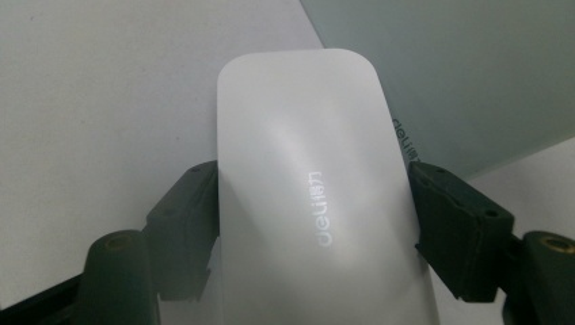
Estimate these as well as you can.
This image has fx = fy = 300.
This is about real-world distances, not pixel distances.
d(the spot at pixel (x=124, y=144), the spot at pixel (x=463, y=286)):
130 mm
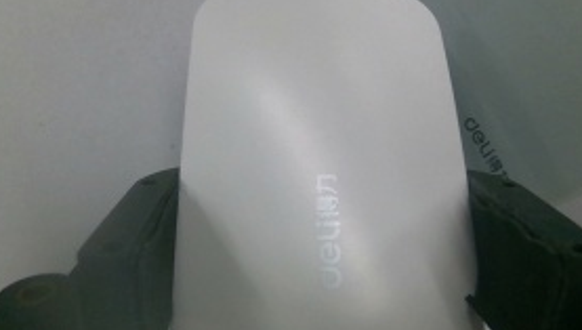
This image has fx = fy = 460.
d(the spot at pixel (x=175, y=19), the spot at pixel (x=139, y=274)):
119 mm
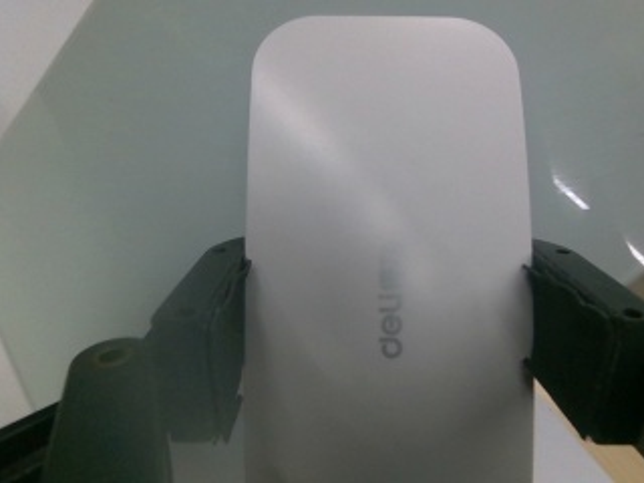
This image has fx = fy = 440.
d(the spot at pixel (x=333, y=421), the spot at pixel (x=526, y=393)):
39 mm
